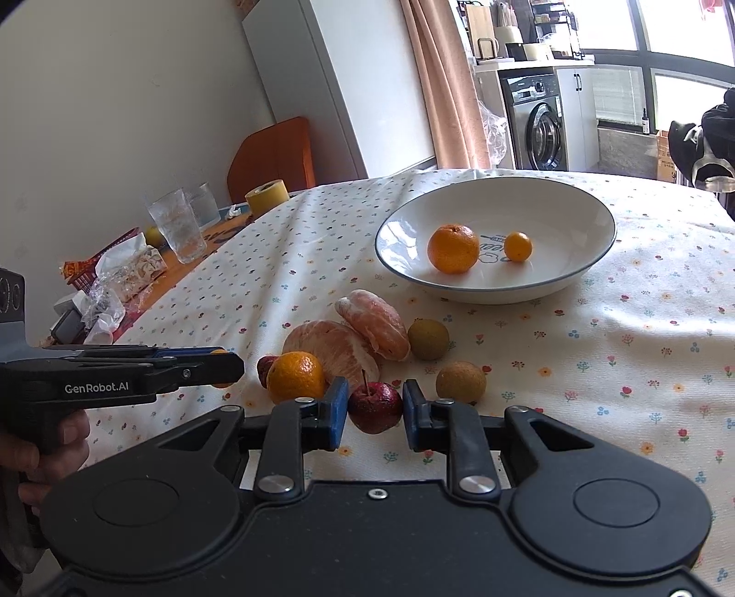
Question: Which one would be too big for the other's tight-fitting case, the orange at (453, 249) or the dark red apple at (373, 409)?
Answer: The orange

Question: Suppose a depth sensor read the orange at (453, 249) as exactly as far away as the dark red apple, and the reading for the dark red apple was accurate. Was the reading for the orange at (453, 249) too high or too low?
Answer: Too low

